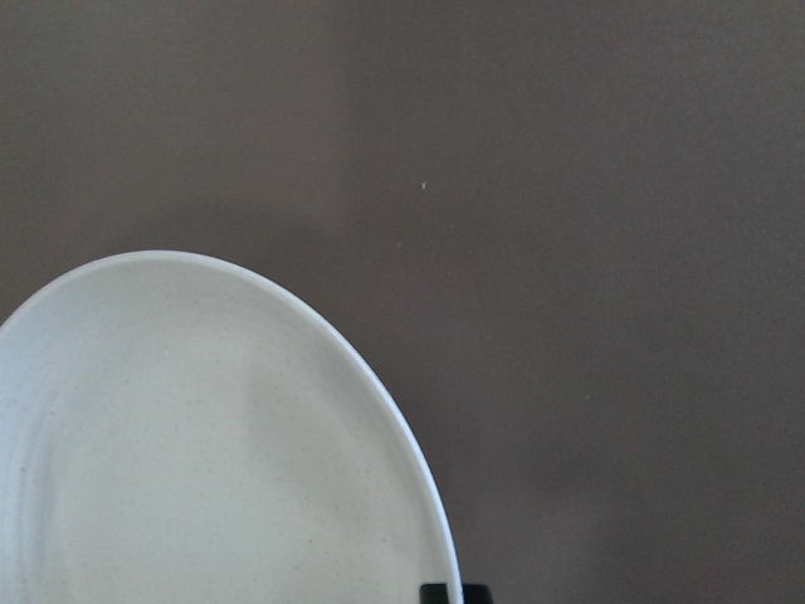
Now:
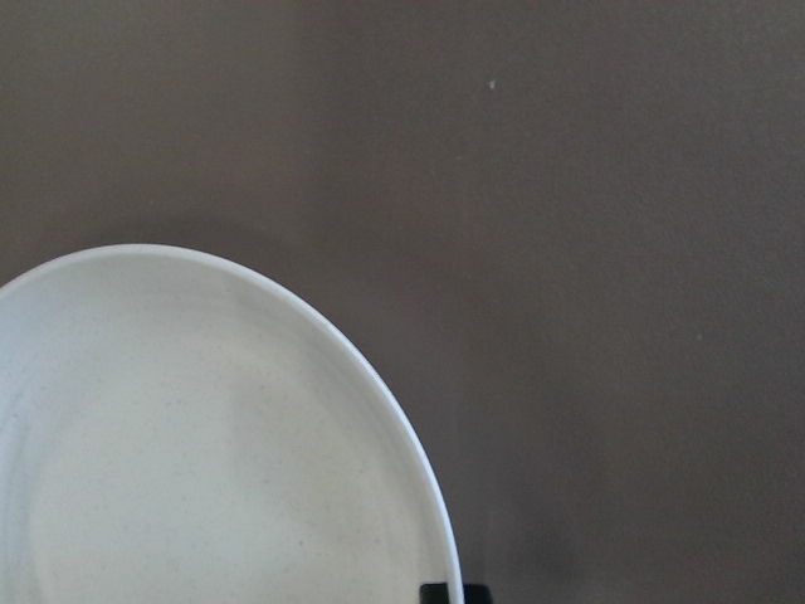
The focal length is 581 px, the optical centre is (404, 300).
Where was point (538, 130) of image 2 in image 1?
[461, 224]
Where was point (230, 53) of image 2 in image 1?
[213, 150]
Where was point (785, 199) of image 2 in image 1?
[652, 287]
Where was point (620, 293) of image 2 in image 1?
[526, 360]
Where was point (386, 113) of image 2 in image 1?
[340, 205]
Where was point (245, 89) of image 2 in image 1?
[226, 181]
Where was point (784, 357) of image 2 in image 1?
[653, 415]
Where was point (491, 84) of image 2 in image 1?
[423, 185]
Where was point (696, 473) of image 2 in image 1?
[586, 508]
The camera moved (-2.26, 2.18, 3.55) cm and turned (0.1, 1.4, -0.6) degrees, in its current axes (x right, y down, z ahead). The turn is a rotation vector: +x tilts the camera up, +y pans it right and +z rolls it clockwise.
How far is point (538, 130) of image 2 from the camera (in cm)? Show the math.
In image 1: (461, 224)
Lens distortion: small
With the camera's turn undone = (461, 224) rotated by (-0.1, -1.4, 0.6) degrees = (447, 226)
Parallax in y = 226 − 130 = 96 px
Pixels from centre = 226 − 300 = -74 px
Depth = (focal length × move down − pixels from centre × move ahead) ÷ parallax = (581 × 2.18 − (-74) × 3.55) ÷ 96 = (1266.58 − (-262.7)) ÷ 96 = 1529.28 ÷ 96 = 15.9 cm
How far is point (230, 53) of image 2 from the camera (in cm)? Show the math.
In image 1: (213, 150)
Lens distortion: small
With the camera's turn undone = (213, 150) rotated by (-0.1, -1.4, 0.6) degrees = (199, 148)
Parallax in y = 148 − 53 = 95 px
Pixels from centre = 148 − 300 = -152 px
Depth = (focal length × move down − pixels from centre × move ahead) ÷ parallax = (581 × 2.18 − (-152) × 3.55) ÷ 95 = (1266.58 − (-539.6)) ÷ 95 = 1806.18 ÷ 95 = 19.0 cm
